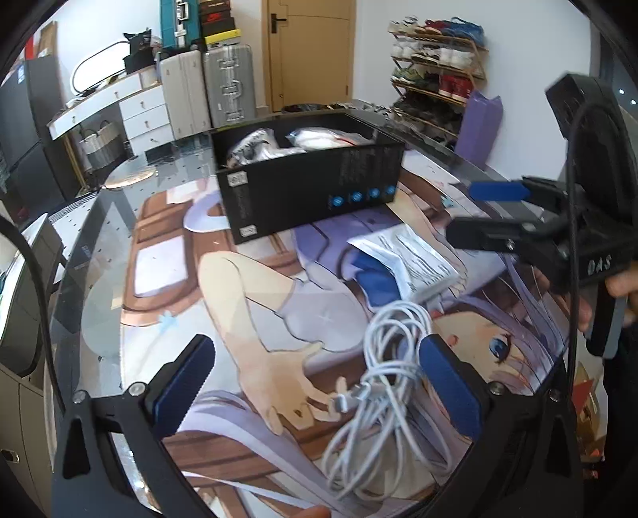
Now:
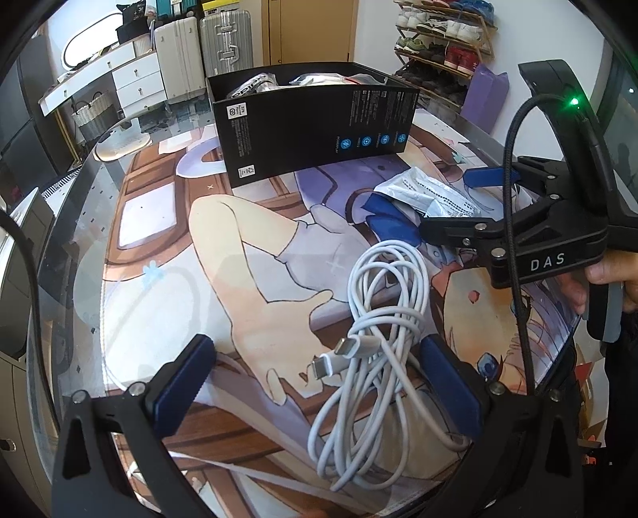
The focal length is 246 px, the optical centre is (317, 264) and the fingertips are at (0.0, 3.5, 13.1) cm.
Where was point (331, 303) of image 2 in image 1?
[322, 352]
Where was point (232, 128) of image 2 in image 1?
[233, 194]
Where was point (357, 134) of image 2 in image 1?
[347, 191]
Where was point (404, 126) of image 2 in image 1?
[392, 179]
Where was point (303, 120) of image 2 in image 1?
[297, 184]
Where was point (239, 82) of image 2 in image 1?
[240, 137]
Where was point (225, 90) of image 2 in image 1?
[227, 145]
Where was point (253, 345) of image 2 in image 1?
[256, 387]
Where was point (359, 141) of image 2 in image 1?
[350, 197]
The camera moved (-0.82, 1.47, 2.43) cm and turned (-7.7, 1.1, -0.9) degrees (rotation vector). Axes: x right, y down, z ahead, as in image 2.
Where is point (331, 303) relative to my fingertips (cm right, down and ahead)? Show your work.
Same point in image 1: (322, 352)
Lens distortion: small
Without the rotation = (322, 352) rotated by (7.7, -1.1, 0.9) degrees = (316, 316)
Shift in x = 316 - 331 = -15 px
Pixels from centre = 316 - 317 = -1 px
Depth = (focal length * move right - pixels from centre * move ahead) / shift = (246 * (-0.82) - (-1) * 2.43) / (-15) = (-201.72 - (-2.43)) / (-15) = -199.29 / (-15) = 13.3 cm
Right of the camera = (x - centre x) * depth / focal length = (331 - 317) * 13.3 / 246 = 0.8 cm
Down from the camera = (y - centre y) * depth / focal length = (303 - 264) * 13.3 / 246 = 2.1 cm
Offset = (right, down, depth) - fingertips = (0.8, 2.1, 13.3) - (0.0, 3.5, 13.1) = (0.8, -1.4, 0.2) cm
Is that point where the fingertips would close? maybe
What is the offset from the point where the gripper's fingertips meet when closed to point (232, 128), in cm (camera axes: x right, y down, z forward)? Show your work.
Same point in image 1: (233, 194)
Lens distortion: too large to triangulate
Estimated depth ~ 14.1 cm
Right of the camera ~ -5.8 cm
Down from the camera ~ -9.2 cm
Offset = (right, down, depth) - fingertips = (-5.8, -9.2, 14.1) - (0.0, 3.5, 13.1) = (-5.8, -12.7, 1.0) cm
Is that point where the fingertips would close? no
